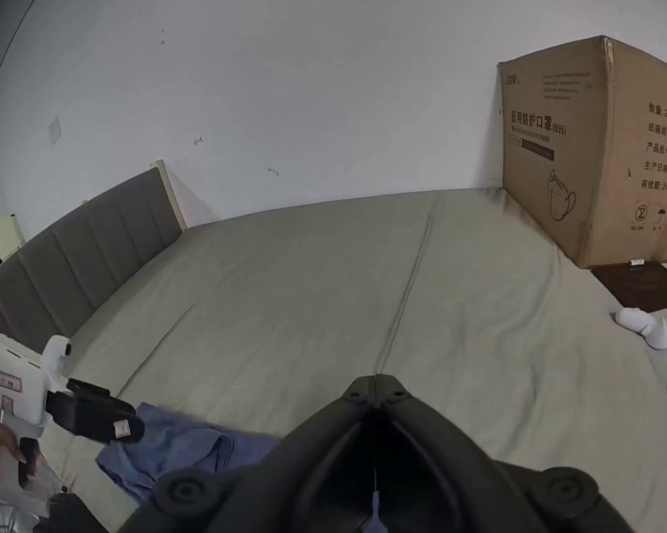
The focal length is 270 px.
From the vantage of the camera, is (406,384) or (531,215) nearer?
(406,384)

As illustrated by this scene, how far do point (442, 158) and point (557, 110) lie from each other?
0.515m

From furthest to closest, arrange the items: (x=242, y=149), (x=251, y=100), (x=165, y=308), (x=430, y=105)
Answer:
(x=242, y=149)
(x=251, y=100)
(x=430, y=105)
(x=165, y=308)

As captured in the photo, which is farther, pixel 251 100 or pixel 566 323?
pixel 251 100

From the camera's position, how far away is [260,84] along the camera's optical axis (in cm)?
90.4

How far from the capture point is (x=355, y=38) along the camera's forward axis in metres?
0.750

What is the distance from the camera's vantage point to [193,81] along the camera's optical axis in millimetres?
927

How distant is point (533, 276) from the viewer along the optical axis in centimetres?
44.8

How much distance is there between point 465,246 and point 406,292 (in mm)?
219

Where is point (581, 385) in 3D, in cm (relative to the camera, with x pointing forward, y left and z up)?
(23.9, -32.8, -16.5)

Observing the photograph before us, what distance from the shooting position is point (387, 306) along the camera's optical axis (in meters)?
0.481

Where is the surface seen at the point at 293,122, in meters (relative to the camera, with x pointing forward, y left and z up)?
(0.968, 0.168, 0.556)

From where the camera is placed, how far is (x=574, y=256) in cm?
45.4

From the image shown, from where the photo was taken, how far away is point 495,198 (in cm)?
81.6

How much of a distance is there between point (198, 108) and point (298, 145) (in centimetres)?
51.0

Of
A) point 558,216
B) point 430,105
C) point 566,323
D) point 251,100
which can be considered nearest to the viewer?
point 566,323

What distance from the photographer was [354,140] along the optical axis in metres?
0.962

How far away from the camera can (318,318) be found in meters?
0.496

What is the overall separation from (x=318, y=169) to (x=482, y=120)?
2.180 feet

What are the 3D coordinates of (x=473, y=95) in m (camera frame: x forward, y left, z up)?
(0.771, -0.486, 0.626)

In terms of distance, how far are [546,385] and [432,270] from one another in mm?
325

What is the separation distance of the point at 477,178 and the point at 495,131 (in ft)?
0.664

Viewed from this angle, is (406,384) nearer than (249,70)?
Yes
